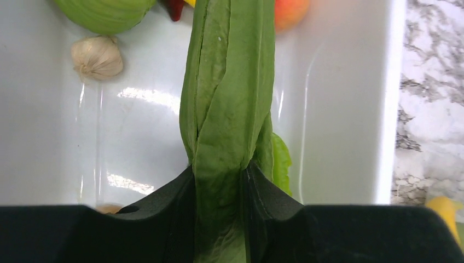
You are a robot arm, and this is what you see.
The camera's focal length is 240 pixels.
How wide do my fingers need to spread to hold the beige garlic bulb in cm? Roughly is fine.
5cm
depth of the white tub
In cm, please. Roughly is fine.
23cm
